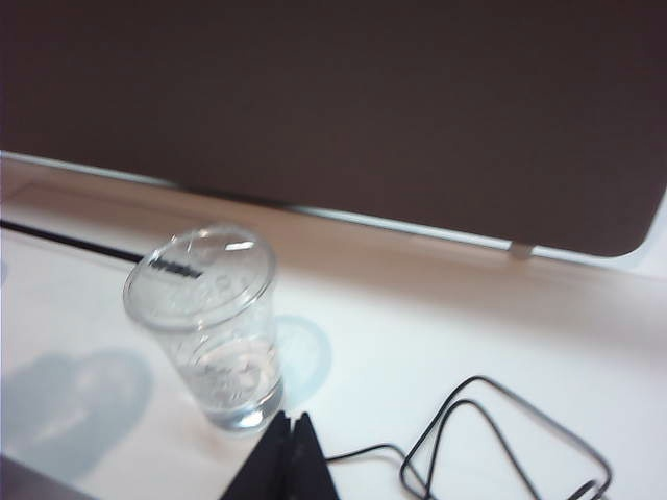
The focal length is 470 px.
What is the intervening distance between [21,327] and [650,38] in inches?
23.52

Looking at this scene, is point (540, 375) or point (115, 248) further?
point (115, 248)

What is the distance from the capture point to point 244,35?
1.396ft

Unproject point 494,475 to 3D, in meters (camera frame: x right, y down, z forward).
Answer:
(0.109, 0.160, 0.335)

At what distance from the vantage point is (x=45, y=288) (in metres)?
0.529

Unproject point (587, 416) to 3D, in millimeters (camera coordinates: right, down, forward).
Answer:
(188, 127, 361)

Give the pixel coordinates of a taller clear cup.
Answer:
(208, 324)

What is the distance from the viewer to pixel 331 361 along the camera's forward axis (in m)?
0.419

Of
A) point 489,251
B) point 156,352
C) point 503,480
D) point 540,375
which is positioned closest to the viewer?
point 503,480

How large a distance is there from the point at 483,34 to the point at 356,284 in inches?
10.04

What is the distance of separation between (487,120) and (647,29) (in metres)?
0.122

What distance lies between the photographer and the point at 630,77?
32.9cm

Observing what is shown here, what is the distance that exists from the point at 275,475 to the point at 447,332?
0.369 m

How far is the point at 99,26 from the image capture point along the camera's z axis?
0.485 metres

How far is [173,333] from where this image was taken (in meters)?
0.271

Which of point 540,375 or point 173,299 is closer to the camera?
point 173,299

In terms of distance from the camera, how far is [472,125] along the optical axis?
0.401 metres

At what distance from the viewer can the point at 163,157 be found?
0.596m
